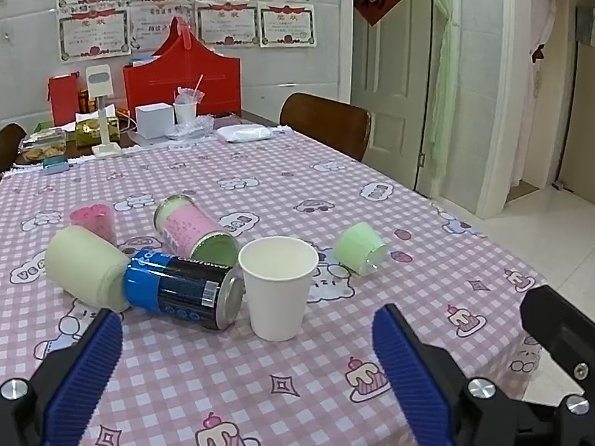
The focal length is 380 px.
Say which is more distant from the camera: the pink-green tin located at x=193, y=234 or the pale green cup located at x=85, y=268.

pink-green tin

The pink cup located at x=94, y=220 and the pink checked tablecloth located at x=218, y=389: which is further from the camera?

pink cup

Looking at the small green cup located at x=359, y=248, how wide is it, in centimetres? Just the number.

6.0

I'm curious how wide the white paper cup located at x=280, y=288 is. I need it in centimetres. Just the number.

6.2

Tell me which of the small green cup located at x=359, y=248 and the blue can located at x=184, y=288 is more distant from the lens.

small green cup

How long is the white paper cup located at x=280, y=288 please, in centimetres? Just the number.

10.4

